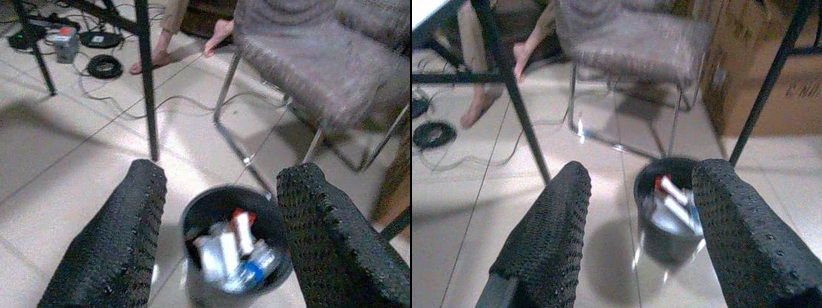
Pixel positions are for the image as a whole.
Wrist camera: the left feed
depth reading for the spot at (x=57, y=203) (centimeters)	89
depth to the floor at pixel (x=90, y=58) (centimeters)	143
the spot at (x=306, y=85) observed depth (centimeters)	71
camera depth of the spot at (x=280, y=113) (centimeters)	126
3D dist the spot at (x=132, y=139) to the floor at pixel (x=90, y=58) (centimeters)	60
